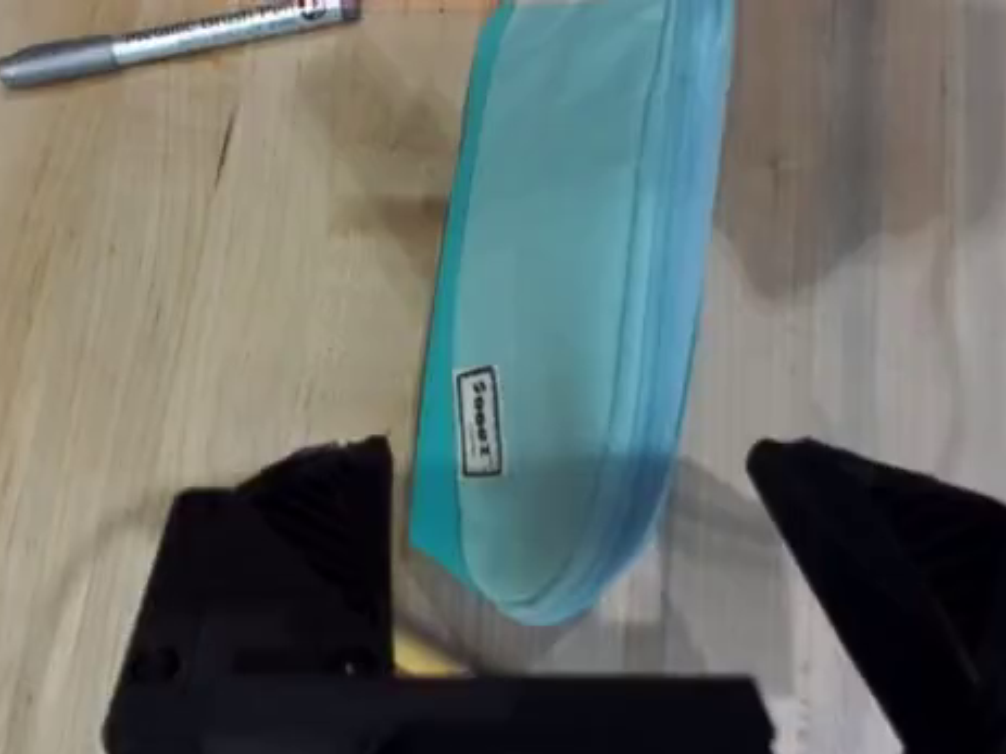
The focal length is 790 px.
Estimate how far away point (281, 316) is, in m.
0.29
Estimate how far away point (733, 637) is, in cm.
26.7
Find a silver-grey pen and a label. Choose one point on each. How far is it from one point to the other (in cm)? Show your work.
Silver-grey pen: pixel (59, 61), depth ~ 30.6 cm
Label: pixel (479, 390), depth ~ 22.9 cm
Difference in the image plane ~ 20.0 cm
Depth difference = 30.6 - 22.9 = 7.7 cm
Straight-line distance = sqrt(difference in the image plane**2 + depth difference**2) = sqrt(20.0**2 + 7.7**2) = 21.4 cm
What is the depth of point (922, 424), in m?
0.28
